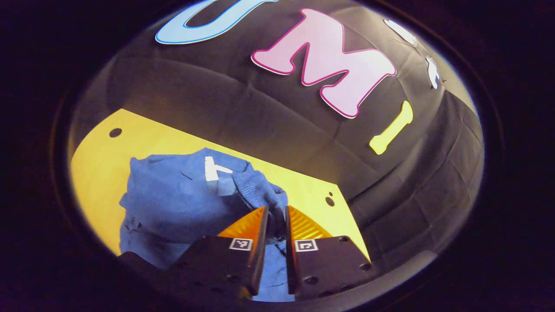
[request] From this vantage point, how far off is the blue garment @ (182, 199)? Measure in millimetres. A rough figure will do.
[reply] About 245 mm.
[request] Which object has the greater depth, pixel (354, 178) or pixel (296, 204)?
[reply] Pixel (354, 178).
[request] When you look at this photo, can you tell me which of the two, pixel (391, 138) or pixel (186, 108), is positioned farther away from the camera that took it?
[reply] Pixel (391, 138).
[request] what depth is pixel (204, 177) at
Measure in millimetres. A rough figure will do.
[reply] About 330 mm.
[request] Please estimate how far pixel (186, 108) lies from the blue garment @ (182, 199). Measure in millimetres. A rough figure will do.
[reply] About 306 mm.
[request] Say the depth of pixel (361, 200). Measure in millimetres. A rough figure will do.
[reply] About 770 mm.
